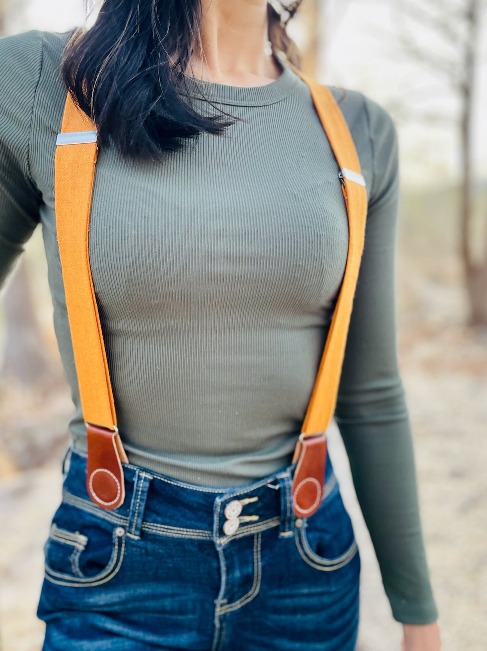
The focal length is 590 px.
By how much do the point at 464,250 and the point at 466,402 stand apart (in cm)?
242

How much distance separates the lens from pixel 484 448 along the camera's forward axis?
4.16 meters

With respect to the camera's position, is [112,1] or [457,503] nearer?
[112,1]

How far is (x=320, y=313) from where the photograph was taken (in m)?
0.94

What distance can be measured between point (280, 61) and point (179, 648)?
1.00 metres

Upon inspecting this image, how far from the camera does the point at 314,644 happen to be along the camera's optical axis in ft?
3.05

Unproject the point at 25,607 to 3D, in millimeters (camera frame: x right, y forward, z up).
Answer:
(-943, 2541, -1218)

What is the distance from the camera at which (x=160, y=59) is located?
0.90 meters

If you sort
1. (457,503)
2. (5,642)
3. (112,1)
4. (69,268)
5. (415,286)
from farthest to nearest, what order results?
(415,286) > (457,503) > (5,642) > (112,1) > (69,268)

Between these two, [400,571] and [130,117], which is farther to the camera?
[400,571]

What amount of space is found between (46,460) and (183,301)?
4425 mm

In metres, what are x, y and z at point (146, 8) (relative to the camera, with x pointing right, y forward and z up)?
(-0.15, 0.92, 0.49)

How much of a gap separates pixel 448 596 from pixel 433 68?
5.45m

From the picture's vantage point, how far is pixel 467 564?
2873mm

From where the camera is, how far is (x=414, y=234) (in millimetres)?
10448

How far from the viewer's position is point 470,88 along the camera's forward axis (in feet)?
20.4

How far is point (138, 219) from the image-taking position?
0.79 m

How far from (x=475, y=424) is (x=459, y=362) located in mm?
1493

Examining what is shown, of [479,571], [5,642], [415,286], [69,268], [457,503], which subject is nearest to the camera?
[69,268]

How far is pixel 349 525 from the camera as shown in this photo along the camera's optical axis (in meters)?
1.03

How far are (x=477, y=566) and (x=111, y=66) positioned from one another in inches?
113

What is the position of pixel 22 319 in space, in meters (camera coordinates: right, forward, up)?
(-2.73, 7.30, 0.07)

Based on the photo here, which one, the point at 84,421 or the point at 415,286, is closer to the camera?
the point at 84,421
